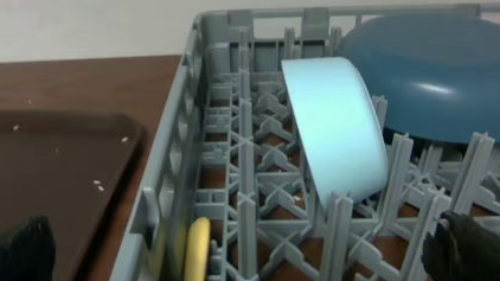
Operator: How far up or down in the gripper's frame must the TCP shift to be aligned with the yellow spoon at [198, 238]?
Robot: 12.3 cm down
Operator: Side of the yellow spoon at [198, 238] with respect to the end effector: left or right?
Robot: Left
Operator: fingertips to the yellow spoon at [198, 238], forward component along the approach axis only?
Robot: 13.2 cm
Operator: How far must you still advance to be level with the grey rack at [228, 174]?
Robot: 21.4 cm
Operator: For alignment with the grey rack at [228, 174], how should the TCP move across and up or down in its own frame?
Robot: 0.8 cm left, then 12.6 cm down
